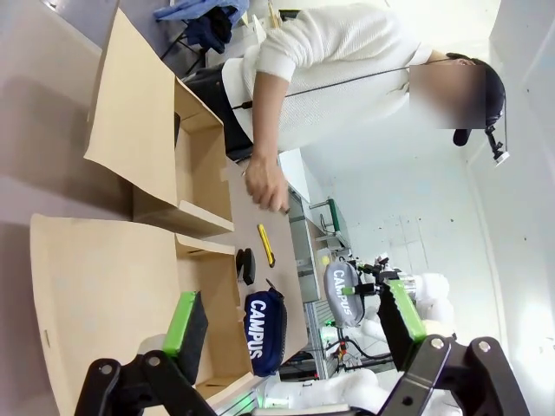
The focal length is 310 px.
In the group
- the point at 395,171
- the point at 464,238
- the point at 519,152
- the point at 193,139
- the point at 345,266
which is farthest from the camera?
the point at 395,171

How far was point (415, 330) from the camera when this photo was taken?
0.105 m

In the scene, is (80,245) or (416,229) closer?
(80,245)

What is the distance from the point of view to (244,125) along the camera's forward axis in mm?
874

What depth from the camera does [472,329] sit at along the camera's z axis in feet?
9.555

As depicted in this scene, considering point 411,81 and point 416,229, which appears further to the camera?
point 416,229

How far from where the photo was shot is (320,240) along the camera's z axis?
7.575 ft

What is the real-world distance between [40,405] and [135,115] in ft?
1.150

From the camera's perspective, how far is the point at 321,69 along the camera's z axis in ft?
2.524

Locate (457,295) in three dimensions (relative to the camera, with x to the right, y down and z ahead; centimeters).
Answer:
(205.9, 95.4, 310.5)

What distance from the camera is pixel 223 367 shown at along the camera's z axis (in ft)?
1.752

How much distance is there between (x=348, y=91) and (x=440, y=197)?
3300 millimetres

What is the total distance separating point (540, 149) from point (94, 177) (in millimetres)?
2727

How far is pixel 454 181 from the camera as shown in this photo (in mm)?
3532

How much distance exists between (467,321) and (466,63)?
3.236 meters

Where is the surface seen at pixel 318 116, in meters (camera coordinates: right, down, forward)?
(0.118, -0.275, 0.867)

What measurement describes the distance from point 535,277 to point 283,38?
2816 millimetres

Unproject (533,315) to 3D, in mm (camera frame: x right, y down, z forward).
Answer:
(2311, 932, 2039)

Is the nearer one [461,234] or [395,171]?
[461,234]

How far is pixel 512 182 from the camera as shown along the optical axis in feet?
7.798

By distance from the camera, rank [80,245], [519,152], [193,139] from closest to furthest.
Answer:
[80,245] → [193,139] → [519,152]

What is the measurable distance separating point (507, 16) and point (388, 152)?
2.207 m

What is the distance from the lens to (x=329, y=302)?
0.935 meters
